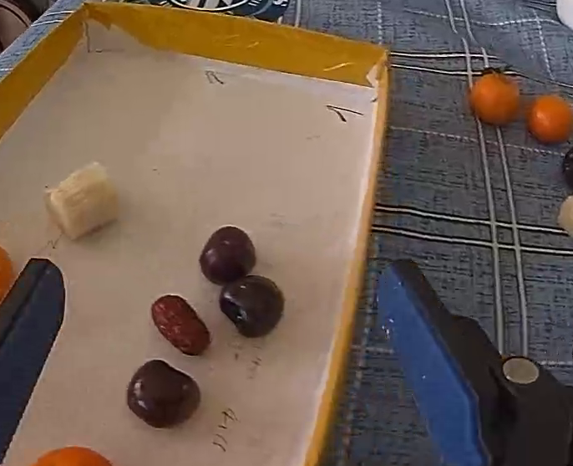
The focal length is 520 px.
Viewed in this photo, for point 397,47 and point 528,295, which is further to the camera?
point 397,47

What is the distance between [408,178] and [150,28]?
0.210 m

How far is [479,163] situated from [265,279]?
0.558ft

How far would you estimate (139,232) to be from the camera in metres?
0.266

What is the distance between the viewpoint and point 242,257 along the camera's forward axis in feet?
0.792

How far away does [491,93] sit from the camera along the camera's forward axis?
32.4 cm

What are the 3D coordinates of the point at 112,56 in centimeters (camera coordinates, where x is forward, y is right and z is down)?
(34.7, -12.8, -12.8)

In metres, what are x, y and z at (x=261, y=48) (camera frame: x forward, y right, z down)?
(0.337, -0.016, -0.126)

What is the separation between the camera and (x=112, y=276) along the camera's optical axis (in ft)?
0.816

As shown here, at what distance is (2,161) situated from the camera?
0.277m

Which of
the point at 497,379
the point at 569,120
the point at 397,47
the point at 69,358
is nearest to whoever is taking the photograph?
the point at 497,379

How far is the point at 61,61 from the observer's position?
0.325 meters

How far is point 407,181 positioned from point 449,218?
0.116ft

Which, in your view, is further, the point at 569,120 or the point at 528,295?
the point at 569,120

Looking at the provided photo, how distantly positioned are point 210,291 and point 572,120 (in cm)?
26.9

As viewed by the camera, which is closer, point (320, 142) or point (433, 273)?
point (433, 273)

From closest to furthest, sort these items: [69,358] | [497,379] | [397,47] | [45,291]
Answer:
[497,379] → [45,291] → [69,358] → [397,47]

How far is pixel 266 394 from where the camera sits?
0.727 ft

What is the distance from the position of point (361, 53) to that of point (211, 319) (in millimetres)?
195

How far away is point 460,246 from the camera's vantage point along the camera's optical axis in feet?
0.917

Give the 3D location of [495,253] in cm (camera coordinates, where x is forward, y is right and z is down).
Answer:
(27.8, 12.0, 1.6)

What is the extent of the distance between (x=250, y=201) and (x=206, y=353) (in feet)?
0.306

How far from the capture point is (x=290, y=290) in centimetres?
25.4
